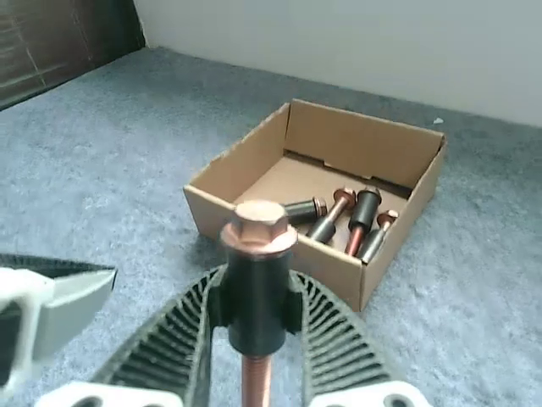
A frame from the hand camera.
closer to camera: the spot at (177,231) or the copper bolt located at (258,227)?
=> copper bolt located at (258,227)
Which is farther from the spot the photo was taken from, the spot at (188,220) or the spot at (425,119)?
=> spot at (425,119)
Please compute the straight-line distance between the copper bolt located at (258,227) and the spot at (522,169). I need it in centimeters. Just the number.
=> 33.3
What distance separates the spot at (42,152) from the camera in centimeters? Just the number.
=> 45.8
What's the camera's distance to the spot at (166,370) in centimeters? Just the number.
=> 8.2
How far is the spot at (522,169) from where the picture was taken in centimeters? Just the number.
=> 34.6
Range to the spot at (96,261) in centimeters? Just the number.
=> 31.5
